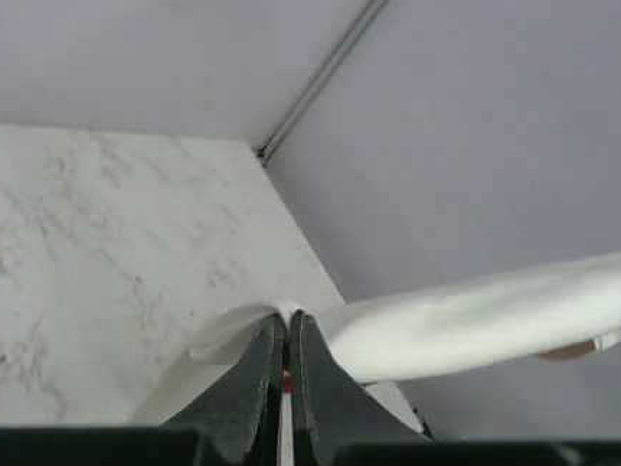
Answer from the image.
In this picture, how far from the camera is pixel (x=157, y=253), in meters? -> ~0.890 m
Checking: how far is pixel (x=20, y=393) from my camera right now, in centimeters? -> ~62.9 cm
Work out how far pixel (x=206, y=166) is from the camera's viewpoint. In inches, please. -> ~43.7 in
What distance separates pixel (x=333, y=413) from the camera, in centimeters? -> ~8.0 cm
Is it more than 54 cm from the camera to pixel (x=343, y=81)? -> yes
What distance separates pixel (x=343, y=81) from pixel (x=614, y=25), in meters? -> ~0.493 m
